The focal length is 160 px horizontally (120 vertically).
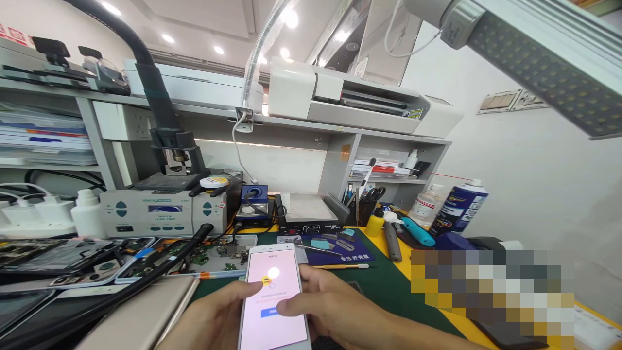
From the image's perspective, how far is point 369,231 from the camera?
409 millimetres

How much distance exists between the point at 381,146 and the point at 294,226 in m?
0.446

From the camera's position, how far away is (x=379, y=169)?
447 millimetres

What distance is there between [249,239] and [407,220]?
1.430 ft

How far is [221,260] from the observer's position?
28.1 cm

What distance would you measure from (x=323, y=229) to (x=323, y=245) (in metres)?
0.050

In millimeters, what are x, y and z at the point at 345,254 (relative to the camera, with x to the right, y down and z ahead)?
(78, 221, 328)

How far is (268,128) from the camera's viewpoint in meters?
0.513

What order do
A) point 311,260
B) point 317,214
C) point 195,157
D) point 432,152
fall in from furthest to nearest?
point 432,152 → point 317,214 → point 195,157 → point 311,260

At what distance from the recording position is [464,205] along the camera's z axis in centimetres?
38.3

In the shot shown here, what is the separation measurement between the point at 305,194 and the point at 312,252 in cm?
25.0

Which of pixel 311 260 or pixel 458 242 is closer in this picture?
pixel 311 260

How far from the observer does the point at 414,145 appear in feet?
1.877

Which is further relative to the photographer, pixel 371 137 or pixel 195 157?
pixel 371 137

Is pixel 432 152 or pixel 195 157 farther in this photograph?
pixel 432 152

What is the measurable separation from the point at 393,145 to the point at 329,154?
225mm

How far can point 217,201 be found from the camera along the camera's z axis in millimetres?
306

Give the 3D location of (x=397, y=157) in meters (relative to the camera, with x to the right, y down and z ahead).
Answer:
(0.270, -0.068, 0.470)

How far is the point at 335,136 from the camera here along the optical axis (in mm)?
514

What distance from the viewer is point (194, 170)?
13.33 inches

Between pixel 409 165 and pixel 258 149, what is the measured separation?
540mm

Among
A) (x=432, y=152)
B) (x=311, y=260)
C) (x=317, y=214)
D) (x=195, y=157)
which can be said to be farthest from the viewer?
(x=432, y=152)

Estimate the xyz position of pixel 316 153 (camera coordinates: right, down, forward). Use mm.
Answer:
(27, -102, 554)
